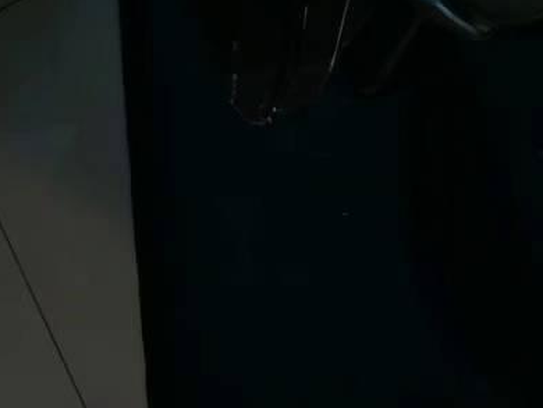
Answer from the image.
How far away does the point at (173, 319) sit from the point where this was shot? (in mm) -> 769 millimetres.
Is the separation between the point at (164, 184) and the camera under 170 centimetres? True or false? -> True.
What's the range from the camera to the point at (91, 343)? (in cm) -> 78.6 centimetres.
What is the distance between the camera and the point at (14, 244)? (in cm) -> 78.7 centimetres.
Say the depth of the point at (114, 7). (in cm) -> 74.1 centimetres.
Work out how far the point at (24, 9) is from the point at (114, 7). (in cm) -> 14.0 centimetres.
